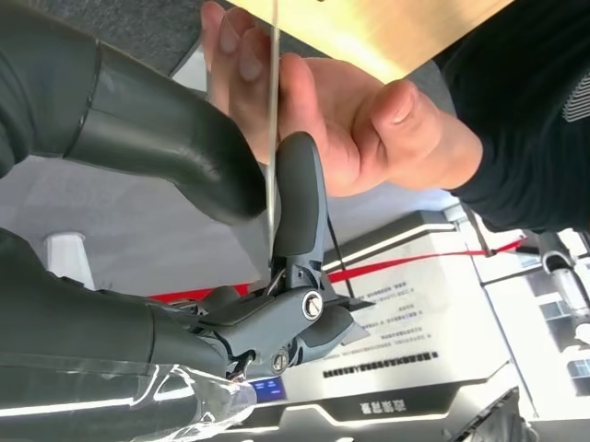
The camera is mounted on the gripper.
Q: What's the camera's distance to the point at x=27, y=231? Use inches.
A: The camera is separated from the point at x=27, y=231 by 106.6 inches.
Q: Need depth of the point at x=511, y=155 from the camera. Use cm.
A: The estimated depth of the point at x=511, y=155 from the camera is 71.9 centimetres.
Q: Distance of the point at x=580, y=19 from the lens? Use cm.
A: The estimated depth of the point at x=580, y=19 from the camera is 71.9 centimetres.
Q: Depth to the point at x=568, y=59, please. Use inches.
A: In this image, the depth of the point at x=568, y=59 is roughly 28.1 inches.
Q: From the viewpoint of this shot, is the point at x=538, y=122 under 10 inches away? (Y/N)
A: N
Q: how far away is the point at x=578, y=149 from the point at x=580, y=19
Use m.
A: Taking depth into account, the point at x=580, y=19 and the point at x=578, y=149 are 0.220 metres apart.
